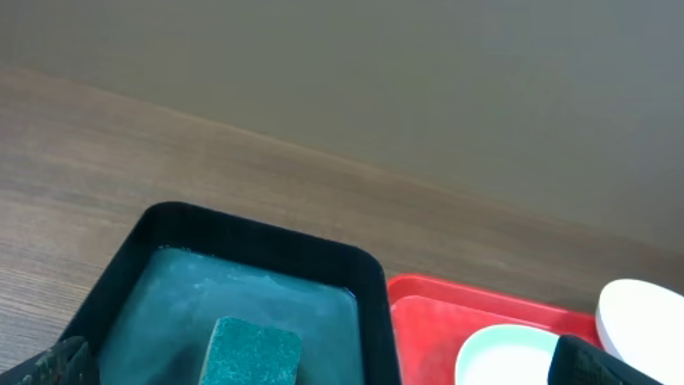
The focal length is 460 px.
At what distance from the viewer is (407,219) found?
0.527m

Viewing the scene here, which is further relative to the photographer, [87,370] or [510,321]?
[510,321]

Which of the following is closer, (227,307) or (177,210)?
(227,307)

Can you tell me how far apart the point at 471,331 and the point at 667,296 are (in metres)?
0.243

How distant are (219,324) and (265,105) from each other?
0.373 m

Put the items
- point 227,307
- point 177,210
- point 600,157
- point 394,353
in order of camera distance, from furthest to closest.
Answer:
point 600,157
point 177,210
point 227,307
point 394,353

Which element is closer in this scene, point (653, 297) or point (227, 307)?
point (227, 307)

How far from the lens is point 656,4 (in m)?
0.533

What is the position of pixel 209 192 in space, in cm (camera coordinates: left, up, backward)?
(13.2, 0.0, -44.8)

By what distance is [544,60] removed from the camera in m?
0.563

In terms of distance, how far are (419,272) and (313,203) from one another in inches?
5.27

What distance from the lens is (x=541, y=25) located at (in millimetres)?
544

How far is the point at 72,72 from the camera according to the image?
56.5 cm

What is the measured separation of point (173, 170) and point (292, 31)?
220 millimetres

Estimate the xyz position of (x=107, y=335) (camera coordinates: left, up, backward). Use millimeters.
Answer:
(143, -87, -269)

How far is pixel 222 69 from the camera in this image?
1.856ft

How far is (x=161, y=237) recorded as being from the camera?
348mm

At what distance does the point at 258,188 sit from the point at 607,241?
1.646 feet

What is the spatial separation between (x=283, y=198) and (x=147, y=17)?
10.98 inches

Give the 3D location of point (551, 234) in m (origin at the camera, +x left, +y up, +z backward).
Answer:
(-0.280, -0.057, -0.617)

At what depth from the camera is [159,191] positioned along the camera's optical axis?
0.423 metres

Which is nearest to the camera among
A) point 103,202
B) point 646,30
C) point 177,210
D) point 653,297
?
point 177,210

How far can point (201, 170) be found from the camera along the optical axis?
480 mm
